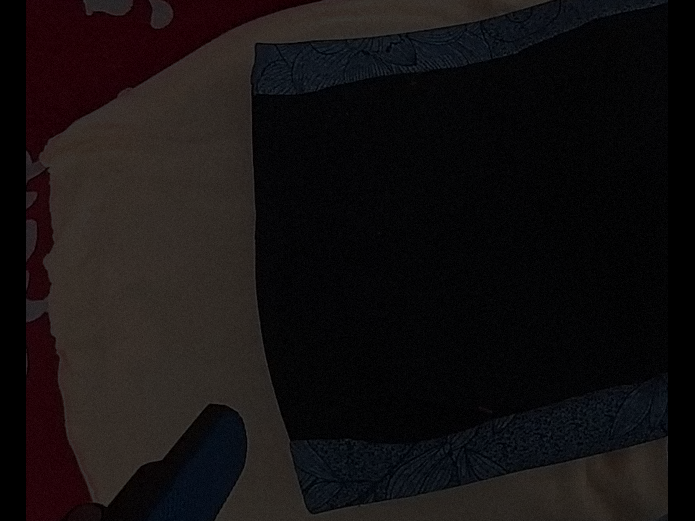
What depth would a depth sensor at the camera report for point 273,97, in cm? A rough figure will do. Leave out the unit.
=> 41
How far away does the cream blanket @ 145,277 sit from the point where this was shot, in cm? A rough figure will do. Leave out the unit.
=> 42
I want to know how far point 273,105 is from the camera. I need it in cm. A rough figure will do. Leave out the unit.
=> 40
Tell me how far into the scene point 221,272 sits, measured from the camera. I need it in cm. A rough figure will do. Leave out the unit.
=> 40
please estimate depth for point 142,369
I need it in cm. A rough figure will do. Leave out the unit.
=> 40
